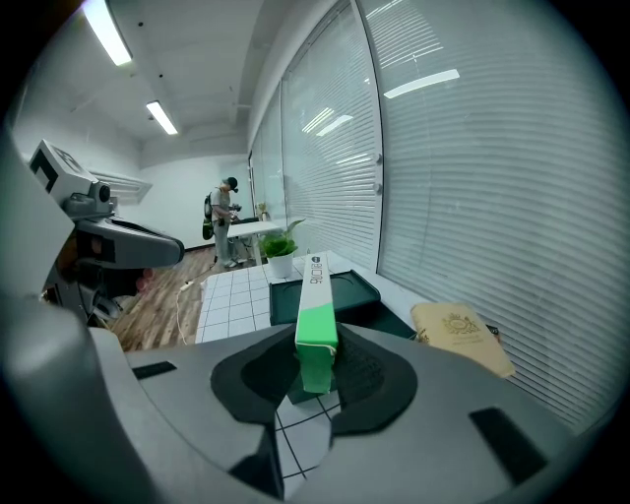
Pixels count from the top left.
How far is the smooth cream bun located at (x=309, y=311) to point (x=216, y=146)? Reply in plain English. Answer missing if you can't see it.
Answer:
missing
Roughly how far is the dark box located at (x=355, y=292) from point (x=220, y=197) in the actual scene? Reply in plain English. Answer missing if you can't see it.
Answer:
The distance of the dark box located at (x=355, y=292) from point (x=220, y=197) is about 2.73m.
